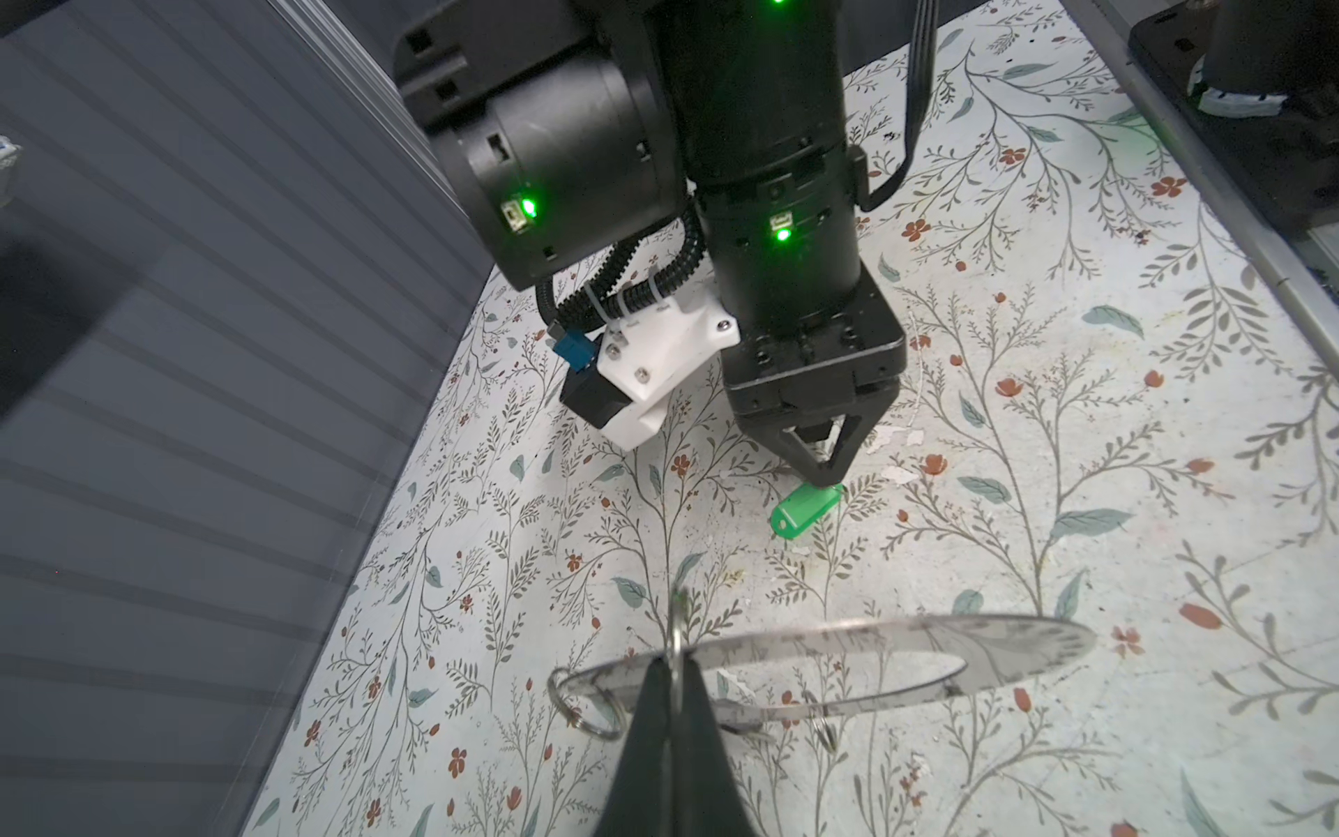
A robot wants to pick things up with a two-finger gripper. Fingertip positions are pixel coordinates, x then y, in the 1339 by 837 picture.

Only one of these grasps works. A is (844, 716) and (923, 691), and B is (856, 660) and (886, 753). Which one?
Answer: B

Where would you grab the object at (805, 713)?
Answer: [[818, 670], [824, 753]]

